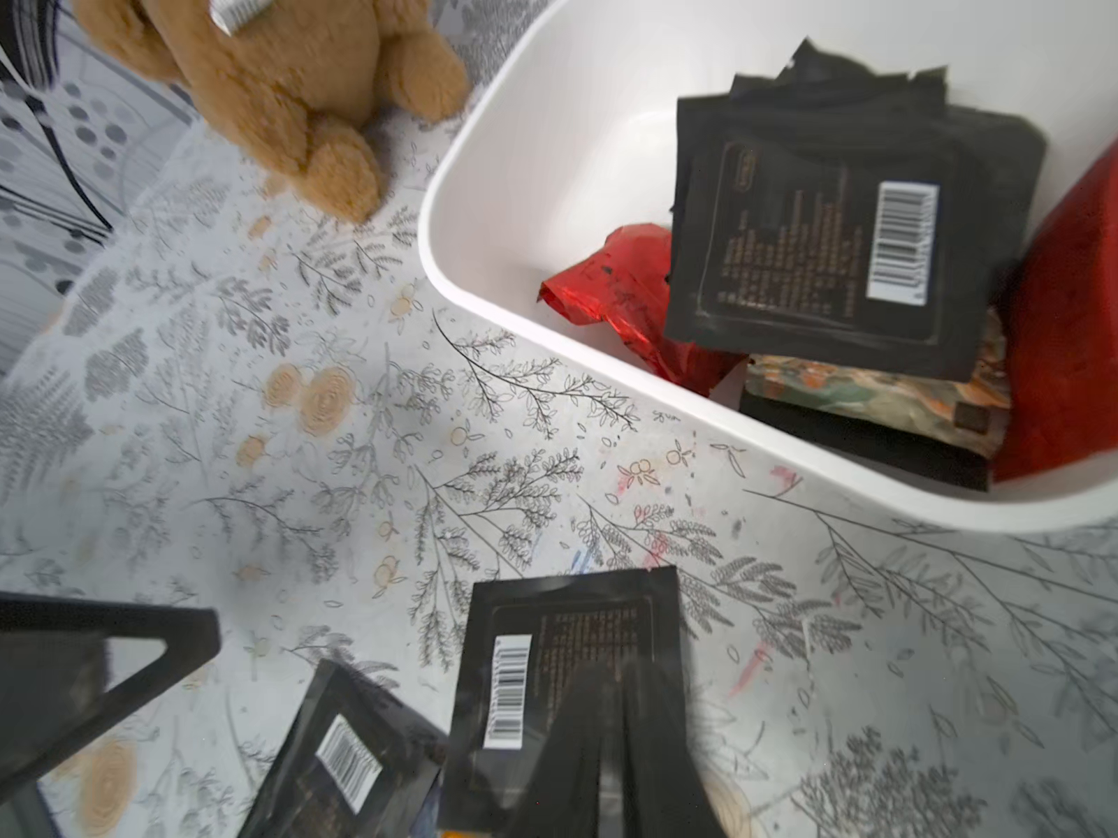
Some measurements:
The black barcode-labelled sachet at (908, 202): how wide?
A: 0.016 m
B: 0.028 m
A
How long do you think the black barcode-labelled sachet at (908, 202) is?
A: 0.050 m
B: 0.035 m
B
The white rounded plastic tub or the black barcode-labelled sachet at (908, 202), which one's closer?
A: the white rounded plastic tub
B: the black barcode-labelled sachet
B
